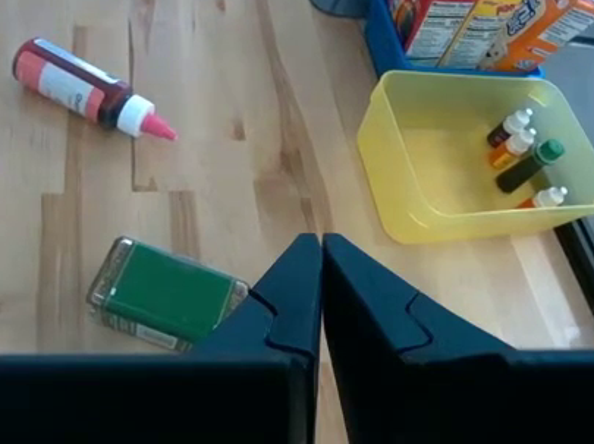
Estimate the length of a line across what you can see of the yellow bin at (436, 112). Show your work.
Real size ≈ 19.1 cm
Edge pixels: (364, 161), (587, 139)
Size in the image = sqrt((587 - 364)^2 + (161 - 139)^2) = 224 px
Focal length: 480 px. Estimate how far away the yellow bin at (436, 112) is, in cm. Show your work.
Distance = focal length * real size / size in the image = 480 * 19.1 / 224 = 40.9 cm
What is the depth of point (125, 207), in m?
0.322
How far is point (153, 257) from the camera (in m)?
0.267
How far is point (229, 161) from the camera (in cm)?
36.3
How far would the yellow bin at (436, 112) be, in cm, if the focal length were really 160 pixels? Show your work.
Distance = focal length * real size / size in the image = 160 * 19.1 / 224 = 13.6 cm
